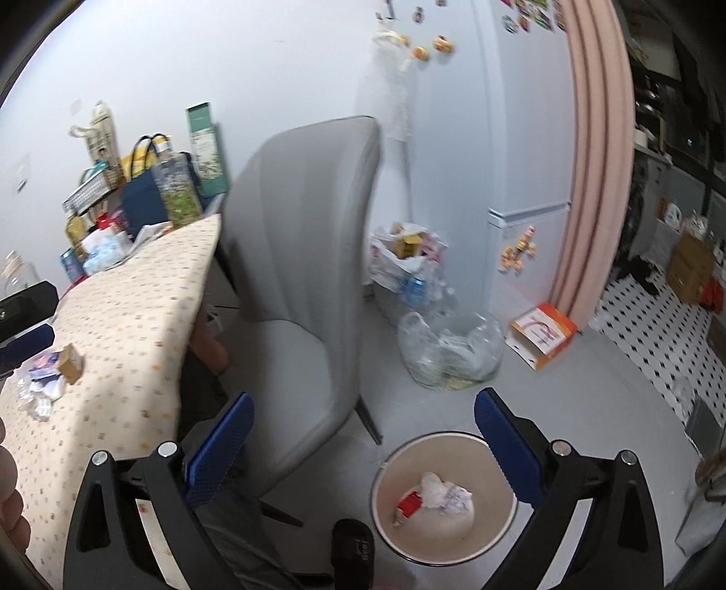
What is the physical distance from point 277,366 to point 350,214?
15.29 inches

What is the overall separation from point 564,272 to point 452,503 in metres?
1.00

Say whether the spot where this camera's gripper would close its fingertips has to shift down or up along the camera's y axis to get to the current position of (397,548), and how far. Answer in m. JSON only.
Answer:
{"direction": "down", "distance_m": 0.312}

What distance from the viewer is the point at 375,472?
76.7 cm

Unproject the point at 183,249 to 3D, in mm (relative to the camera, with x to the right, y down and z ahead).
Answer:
(-330, -114, 427)

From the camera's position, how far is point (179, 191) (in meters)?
0.50

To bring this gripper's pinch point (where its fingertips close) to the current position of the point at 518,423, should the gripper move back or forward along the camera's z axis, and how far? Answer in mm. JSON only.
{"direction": "back", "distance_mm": 53}

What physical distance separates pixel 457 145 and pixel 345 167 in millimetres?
595

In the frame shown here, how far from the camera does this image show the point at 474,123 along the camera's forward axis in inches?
24.22

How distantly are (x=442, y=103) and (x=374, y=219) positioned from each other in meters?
0.59

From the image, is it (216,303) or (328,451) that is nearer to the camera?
(328,451)

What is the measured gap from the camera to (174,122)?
0.66 meters

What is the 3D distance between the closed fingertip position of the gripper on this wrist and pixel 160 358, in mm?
232

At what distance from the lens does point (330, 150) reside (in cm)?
40.0

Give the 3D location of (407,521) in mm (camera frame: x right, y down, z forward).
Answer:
(100, 475, 495)

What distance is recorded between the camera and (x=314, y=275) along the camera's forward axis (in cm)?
53.7

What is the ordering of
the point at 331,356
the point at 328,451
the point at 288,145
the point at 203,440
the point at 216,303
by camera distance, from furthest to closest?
the point at 216,303, the point at 328,451, the point at 288,145, the point at 331,356, the point at 203,440

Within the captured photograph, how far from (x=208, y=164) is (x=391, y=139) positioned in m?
0.71

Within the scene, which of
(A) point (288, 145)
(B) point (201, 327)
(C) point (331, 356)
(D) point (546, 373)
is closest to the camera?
(C) point (331, 356)

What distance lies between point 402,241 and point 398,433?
0.73m

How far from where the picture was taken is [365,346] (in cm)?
117.8

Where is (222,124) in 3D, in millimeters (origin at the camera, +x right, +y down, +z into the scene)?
(-507, -677, 743)

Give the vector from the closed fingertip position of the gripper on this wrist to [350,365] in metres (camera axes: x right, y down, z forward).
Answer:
(-0.020, 0.050, 0.316)

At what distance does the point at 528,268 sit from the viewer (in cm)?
87.8

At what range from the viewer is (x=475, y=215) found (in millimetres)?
807

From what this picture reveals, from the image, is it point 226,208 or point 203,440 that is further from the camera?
point 226,208
